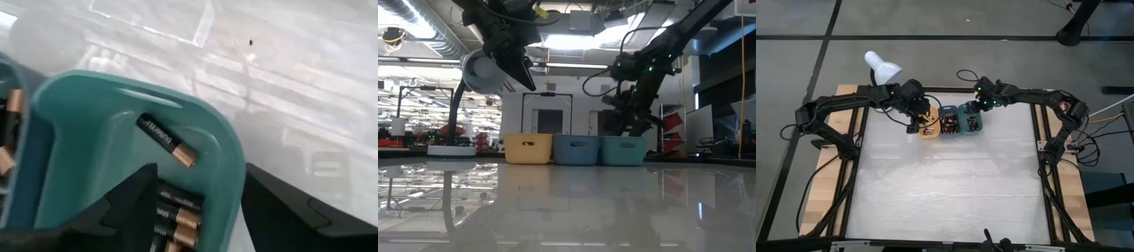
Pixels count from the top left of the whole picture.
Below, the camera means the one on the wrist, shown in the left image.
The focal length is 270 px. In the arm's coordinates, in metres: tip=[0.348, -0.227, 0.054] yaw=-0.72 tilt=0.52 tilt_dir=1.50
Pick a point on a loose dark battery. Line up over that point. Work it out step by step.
Loose dark battery: pixel (166, 140)
Spot straight below the gripper: (219, 170)
Error right in the picture ≈ -0.028 m
Error up in the picture ≈ 0.017 m
Picture right, in the arm's axes = (cos(yaw), sin(yaw)) = (cos(-0.72), sin(-0.72)) = (0.752, -0.659)
Picture up, in the arm's axes = (-sin(yaw), cos(yaw)) = (0.659, 0.752)
Move = error right × picture right + error up × picture up = -0.028 × (0.752, -0.659) + 0.017 × (0.659, 0.752) = (-0.010, 0.031) m
New position = tip + move = (0.348, -0.227) + (-0.010, 0.031) = (0.338, -0.196) m
Distance to move = √((-0.010)² + 0.031²) = 0.033 m
Already lined up (within 0.02 m)? 0.033 ≥ 0.02, so no
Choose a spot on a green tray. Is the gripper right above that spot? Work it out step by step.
Green tray: pixel (92, 119)
Spot straight below the gripper: (219, 170)
Error right in the picture ≈ -0.072 m
Error up in the picture ≈ 0.029 m
Picture right, in the arm's axes = (cos(yaw), sin(yaw)) = (cos(-0.72), sin(-0.72)) = (0.752, -0.659)
Picture up, in the arm's axes = (-sin(yaw), cos(yaw)) = (0.659, 0.752)
Move = error right × picture right + error up × picture up = -0.072 × (0.752, -0.659) + 0.029 × (0.659, 0.752) = (-0.035, 0.069) m
New position = tip + move = (0.348, -0.227) + (-0.035, 0.069) = (0.313, -0.158) m
Distance to move = √((-0.035)² + 0.069²) = 0.077 m
Lined up (within 0.02 m)? 0.077 ≥ 0.02, so no
